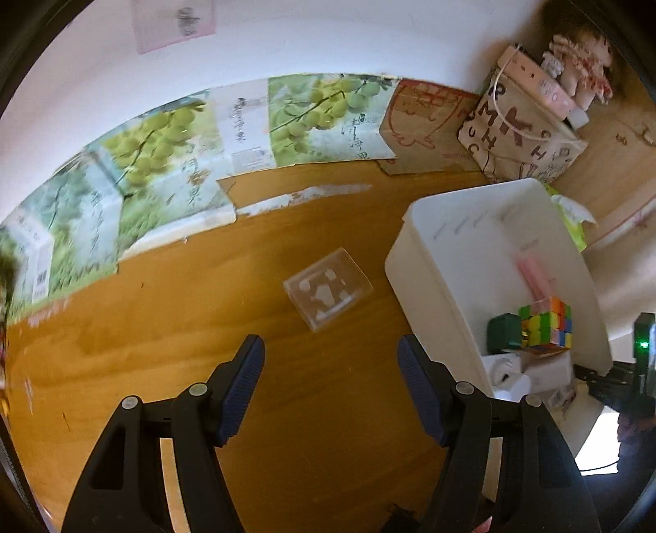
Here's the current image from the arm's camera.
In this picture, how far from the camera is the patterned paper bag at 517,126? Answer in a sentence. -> The depth is 229 millimetres.
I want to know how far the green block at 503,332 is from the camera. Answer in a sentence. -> I'd say 204 millimetres.
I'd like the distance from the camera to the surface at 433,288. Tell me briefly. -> Around 169 millimetres.
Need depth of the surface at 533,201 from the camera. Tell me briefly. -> Roughly 239 millimetres.
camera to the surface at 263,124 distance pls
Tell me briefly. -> About 251 millimetres from the camera.
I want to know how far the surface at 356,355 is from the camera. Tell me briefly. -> Roughly 213 millimetres.
